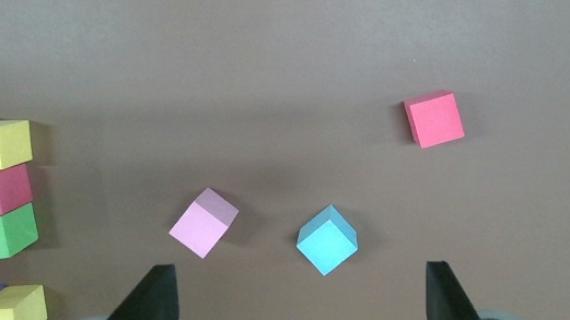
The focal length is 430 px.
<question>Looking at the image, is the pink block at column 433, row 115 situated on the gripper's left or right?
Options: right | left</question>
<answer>right</answer>
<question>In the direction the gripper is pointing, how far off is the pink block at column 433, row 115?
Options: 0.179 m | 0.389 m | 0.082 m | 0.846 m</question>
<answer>0.389 m</answer>
